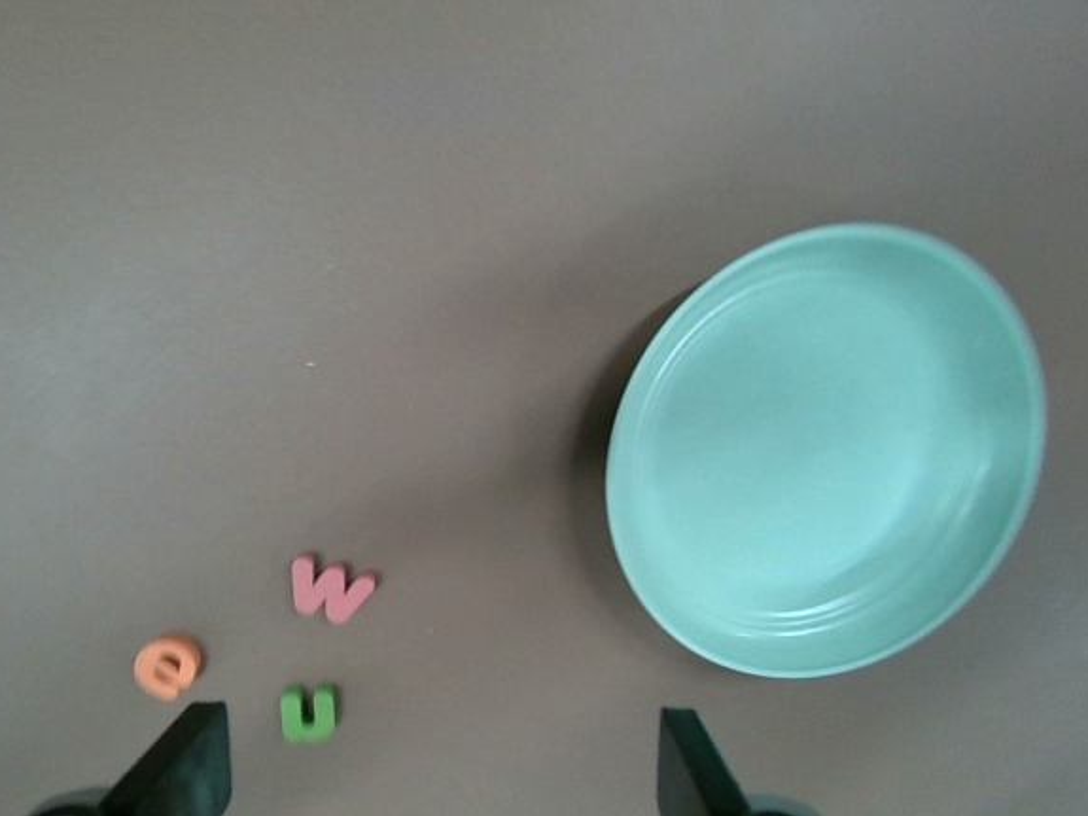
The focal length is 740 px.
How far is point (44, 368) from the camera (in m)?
0.289
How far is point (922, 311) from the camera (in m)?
0.318
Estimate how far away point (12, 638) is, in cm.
31.1
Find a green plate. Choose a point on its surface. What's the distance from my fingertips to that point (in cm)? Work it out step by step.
Where the fingertips would meet: at (450, 724), depth ~ 16.4 cm
Green plate: at (825, 449), depth ~ 33.2 cm
Forward = object depth - fingertip depth = 33.2 - 16.4 = 16.8 cm
Right of the fingertips ~ 16.0 cm
Down from the fingertips ~ -6.3 cm
Distance = sqrt(forward**2 + right**2 + down**2) = sqrt(16.8**2 + 16.0**2 + (-6.3)**2) = 24.0 cm
